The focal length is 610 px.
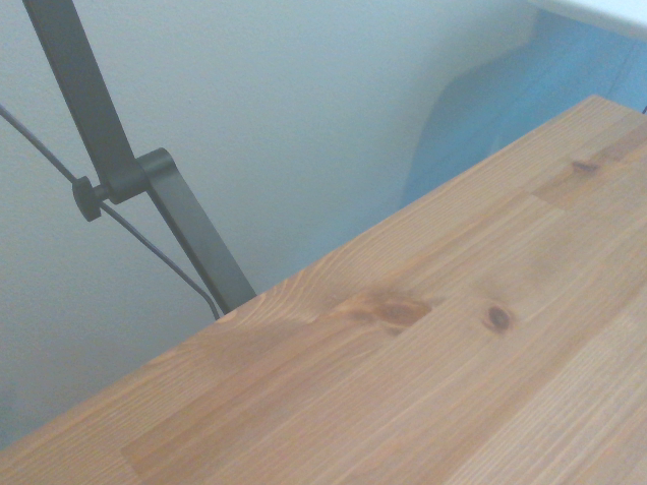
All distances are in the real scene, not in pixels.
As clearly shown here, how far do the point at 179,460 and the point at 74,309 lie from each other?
507mm

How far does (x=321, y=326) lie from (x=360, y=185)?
0.633m

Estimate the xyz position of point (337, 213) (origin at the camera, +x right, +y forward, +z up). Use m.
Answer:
(0.022, 1.007, 0.048)

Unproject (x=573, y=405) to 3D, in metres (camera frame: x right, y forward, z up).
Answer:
(0.139, 0.346, -0.091)

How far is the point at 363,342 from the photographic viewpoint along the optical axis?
1.252ft

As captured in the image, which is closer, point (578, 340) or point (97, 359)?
point (578, 340)

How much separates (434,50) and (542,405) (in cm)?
69.7

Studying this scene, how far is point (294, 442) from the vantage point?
1.081ft

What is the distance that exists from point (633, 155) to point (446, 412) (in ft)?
1.074

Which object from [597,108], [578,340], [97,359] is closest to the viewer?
[578,340]

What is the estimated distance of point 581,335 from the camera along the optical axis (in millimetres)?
385

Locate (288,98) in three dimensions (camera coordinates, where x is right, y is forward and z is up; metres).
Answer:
(-0.045, 0.796, 0.186)

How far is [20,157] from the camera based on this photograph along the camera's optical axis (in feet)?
2.013

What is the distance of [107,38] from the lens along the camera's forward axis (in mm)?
599

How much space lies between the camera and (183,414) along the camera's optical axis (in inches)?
13.56

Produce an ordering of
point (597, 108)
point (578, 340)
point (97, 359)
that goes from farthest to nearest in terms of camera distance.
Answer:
1. point (97, 359)
2. point (597, 108)
3. point (578, 340)

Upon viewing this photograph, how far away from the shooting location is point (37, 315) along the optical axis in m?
0.738

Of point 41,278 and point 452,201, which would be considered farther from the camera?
point 41,278

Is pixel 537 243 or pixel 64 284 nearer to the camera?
pixel 537 243

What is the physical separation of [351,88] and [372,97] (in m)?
0.050

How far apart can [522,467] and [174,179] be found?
313 mm

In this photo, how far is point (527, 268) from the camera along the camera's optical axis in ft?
1.414

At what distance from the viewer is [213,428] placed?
337mm
